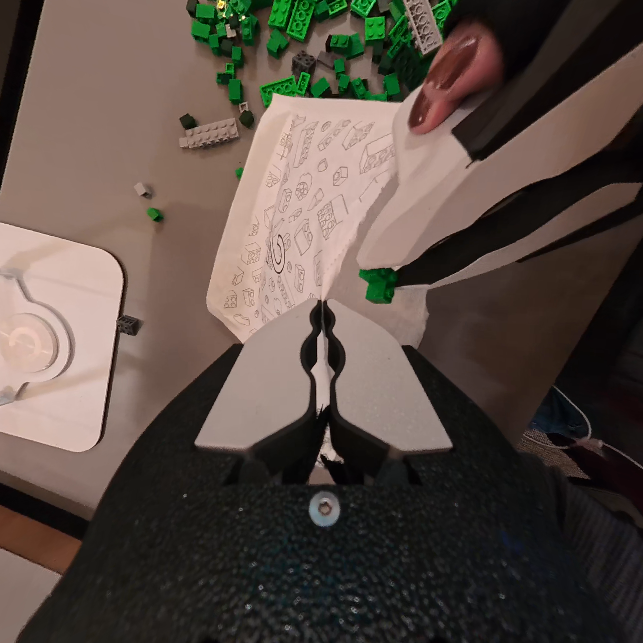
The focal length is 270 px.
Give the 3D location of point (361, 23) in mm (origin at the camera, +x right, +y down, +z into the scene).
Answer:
(35, -257, 233)

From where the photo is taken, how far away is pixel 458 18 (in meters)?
0.072

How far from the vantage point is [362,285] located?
0.137 meters

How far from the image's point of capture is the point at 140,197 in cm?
26.3

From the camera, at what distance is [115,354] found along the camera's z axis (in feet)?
0.940

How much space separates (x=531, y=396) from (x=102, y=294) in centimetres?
44.4

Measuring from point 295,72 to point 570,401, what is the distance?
421mm

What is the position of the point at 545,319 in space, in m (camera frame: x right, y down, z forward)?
(0.214, -0.002, 0.258)

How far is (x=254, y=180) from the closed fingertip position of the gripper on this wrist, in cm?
13.2

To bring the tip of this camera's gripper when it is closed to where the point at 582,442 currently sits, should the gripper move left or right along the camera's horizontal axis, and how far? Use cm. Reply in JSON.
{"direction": "right", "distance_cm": 27.7}

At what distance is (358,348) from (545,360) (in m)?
0.267

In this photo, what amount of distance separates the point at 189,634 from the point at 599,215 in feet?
0.531

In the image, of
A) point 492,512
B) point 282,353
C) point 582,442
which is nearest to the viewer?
point 492,512

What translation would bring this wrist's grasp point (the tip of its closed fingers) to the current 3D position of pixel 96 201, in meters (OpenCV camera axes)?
(-0.222, -0.109, 0.122)

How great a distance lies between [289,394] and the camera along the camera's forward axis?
0.077 metres

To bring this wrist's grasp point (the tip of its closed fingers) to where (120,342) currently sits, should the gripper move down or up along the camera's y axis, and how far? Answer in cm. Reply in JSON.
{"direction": "down", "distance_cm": 3.2}

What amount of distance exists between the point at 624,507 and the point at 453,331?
202 mm

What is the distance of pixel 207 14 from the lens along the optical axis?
230 millimetres

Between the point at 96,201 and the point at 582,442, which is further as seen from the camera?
the point at 582,442

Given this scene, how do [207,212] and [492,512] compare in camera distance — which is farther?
[207,212]

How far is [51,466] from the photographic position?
30.8 cm

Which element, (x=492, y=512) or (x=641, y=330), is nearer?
(x=492, y=512)

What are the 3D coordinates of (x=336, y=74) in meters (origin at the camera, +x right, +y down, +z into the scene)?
(0.013, -0.214, 0.233)

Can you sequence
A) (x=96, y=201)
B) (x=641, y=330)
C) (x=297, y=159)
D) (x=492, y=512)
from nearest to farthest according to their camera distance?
(x=492, y=512)
(x=297, y=159)
(x=641, y=330)
(x=96, y=201)

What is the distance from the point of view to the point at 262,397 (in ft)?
0.250

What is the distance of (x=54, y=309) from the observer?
28.0cm

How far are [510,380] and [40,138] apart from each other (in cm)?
51.5
